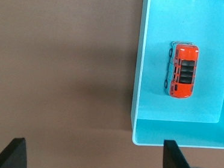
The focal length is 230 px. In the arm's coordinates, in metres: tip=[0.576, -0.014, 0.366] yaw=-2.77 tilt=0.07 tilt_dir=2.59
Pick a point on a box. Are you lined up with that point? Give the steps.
Box: at (206, 18)
Going straight down, the gripper lands at: (98, 59)
Offset right in the image ≈ 0.242 m
Offset up in the image ≈ 0.090 m
Image right, in the arm's axes = (cos(yaw), sin(yaw)) = (cos(-2.77), sin(-2.77)) = (-0.932, -0.363)
Image up, in the arm's axes = (-sin(yaw), cos(yaw)) = (0.363, -0.932)
Move = offset right × image right + offset up × image up = 0.242 × (-0.932, -0.363) + 0.090 × (0.363, -0.932) = (-0.193, -0.172) m
New position = tip + move = (0.576, -0.014) + (-0.193, -0.172) = (0.383, -0.186) m
Distance to move = √((-0.193)² + (-0.172)²) = 0.259 m
Lined up (within 0.02 m)? 0.259 ≥ 0.02, so no
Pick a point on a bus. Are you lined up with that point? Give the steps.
Bus: at (183, 70)
Going straight down, the gripper lands at: (98, 59)
Offset right in the image ≈ 0.175 m
Offset up in the image ≈ -0.017 m
Image right, in the arm's axes = (cos(yaw), sin(yaw)) = (cos(-2.77), sin(-2.77)) = (-0.932, -0.363)
Image up, in the arm's axes = (-sin(yaw), cos(yaw)) = (0.363, -0.932)
Move = offset right × image right + offset up × image up = 0.175 × (-0.932, -0.363) + (-0.017) × (0.363, -0.932) = (-0.169, -0.048) m
New position = tip + move = (0.576, -0.014) + (-0.169, -0.048) = (0.407, -0.062) m
Distance to move = √((-0.169)² + (-0.048)²) = 0.176 m
Lined up (within 0.02 m)? 0.176 ≥ 0.02, so no
